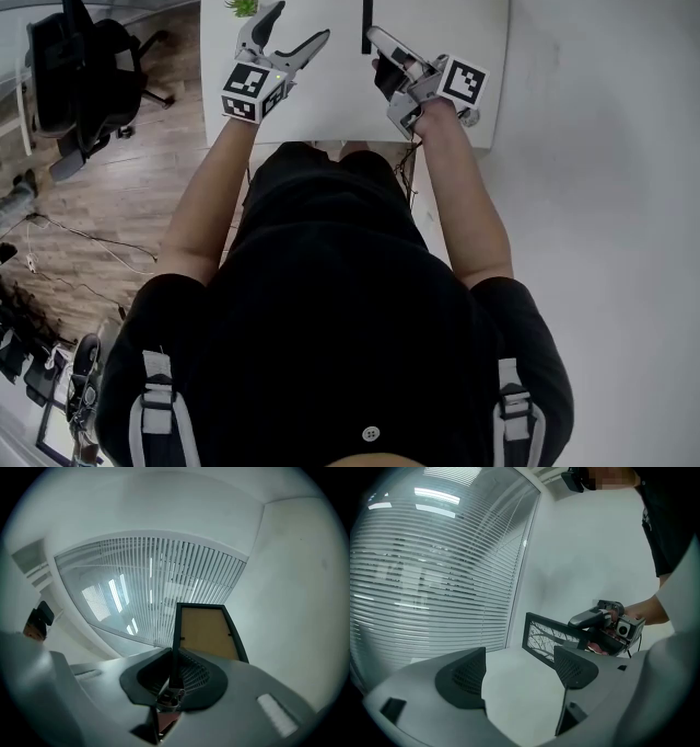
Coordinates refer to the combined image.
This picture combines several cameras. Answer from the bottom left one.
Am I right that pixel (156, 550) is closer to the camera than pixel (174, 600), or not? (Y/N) Y
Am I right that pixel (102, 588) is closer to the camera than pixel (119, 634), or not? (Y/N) Y
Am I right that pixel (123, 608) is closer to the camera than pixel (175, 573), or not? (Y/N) N
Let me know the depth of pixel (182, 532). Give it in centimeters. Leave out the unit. 26.9
